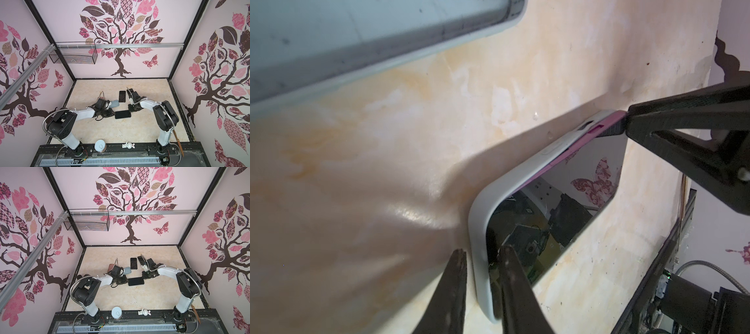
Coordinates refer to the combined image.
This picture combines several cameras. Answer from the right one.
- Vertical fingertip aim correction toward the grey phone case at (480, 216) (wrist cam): up
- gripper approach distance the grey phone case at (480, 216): 8 mm
